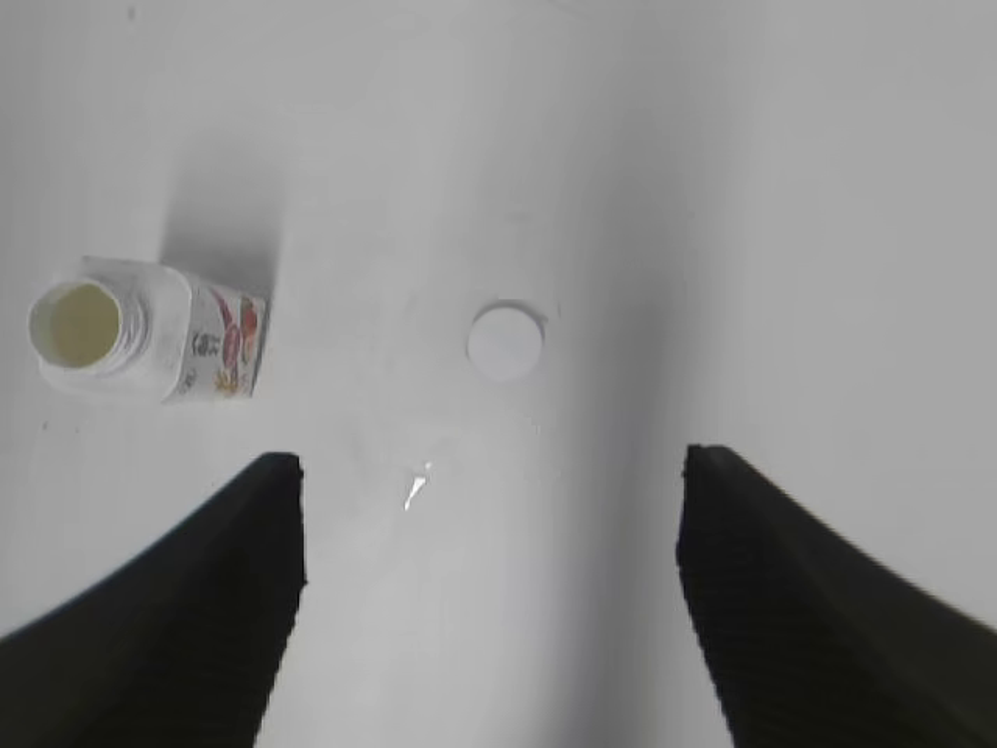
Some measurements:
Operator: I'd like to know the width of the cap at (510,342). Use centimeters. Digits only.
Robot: 4.0
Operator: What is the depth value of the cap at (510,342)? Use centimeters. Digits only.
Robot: 39.9
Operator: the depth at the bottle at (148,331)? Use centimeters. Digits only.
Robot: 29.7
